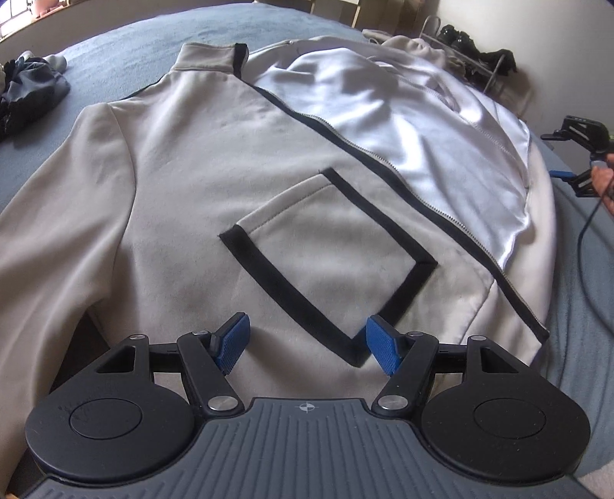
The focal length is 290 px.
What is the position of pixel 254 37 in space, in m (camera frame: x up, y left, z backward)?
(0.418, 0.105, -0.440)

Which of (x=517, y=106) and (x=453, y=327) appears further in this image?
(x=517, y=106)

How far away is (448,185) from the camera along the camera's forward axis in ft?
0.820

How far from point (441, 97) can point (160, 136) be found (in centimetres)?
35.7

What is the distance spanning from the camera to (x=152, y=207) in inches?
6.77

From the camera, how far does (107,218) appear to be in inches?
6.25

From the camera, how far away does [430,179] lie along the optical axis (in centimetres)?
24.5

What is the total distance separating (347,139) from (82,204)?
24.1cm

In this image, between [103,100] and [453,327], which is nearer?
[453,327]

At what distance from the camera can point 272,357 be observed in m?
0.143

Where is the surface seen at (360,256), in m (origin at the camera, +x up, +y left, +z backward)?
(-0.004, -0.035, -0.189)

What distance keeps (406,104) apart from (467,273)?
0.800 ft

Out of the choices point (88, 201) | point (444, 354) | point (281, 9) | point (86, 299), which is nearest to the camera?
point (444, 354)

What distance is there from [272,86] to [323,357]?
0.955ft

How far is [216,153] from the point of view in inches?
8.48

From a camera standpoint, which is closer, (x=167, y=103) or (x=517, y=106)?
(x=167, y=103)

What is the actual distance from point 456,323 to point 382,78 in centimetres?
31.9

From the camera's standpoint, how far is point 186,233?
0.550 feet

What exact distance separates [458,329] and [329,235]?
0.110m

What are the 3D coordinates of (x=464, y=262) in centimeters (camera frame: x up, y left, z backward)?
(-0.9, -12.2, -20.1)

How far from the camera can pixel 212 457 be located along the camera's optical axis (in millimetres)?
42

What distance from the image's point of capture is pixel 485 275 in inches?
7.75

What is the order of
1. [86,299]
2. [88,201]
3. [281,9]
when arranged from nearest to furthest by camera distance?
[86,299]
[88,201]
[281,9]
